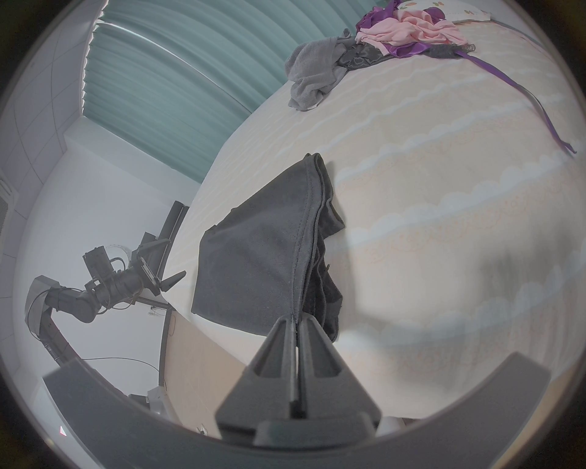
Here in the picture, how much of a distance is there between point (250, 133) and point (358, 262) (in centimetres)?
74.7

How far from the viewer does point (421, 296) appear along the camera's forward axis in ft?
0.253

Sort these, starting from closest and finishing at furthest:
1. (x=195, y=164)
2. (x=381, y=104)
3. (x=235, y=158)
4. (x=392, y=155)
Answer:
(x=392, y=155)
(x=381, y=104)
(x=235, y=158)
(x=195, y=164)

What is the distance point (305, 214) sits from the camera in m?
0.150

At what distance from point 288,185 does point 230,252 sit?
0.421ft

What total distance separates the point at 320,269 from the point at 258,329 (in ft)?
0.303

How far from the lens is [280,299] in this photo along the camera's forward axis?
0.140 metres

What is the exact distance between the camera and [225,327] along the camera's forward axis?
193 mm

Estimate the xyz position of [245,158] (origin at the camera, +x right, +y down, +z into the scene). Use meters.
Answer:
(-0.150, -0.246, 0.466)

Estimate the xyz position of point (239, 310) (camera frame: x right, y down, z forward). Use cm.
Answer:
(-6.3, 8.9, 17.2)

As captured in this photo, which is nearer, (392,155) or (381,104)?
(392,155)

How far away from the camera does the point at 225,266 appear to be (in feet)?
0.731

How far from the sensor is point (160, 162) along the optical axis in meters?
1.918

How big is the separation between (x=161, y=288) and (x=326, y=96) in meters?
0.582

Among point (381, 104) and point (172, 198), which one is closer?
point (381, 104)

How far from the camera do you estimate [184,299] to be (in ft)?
1.205

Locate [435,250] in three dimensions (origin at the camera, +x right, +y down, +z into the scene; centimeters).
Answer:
(9.2, 1.0, 8.0)

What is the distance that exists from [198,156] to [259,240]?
2.441m

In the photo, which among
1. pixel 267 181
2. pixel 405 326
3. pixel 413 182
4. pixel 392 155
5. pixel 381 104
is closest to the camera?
pixel 405 326

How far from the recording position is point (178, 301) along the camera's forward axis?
403 millimetres

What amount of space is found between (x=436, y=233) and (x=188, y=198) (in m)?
2.863

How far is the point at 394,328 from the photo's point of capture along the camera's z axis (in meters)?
0.080

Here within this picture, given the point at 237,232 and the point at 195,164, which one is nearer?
the point at 237,232
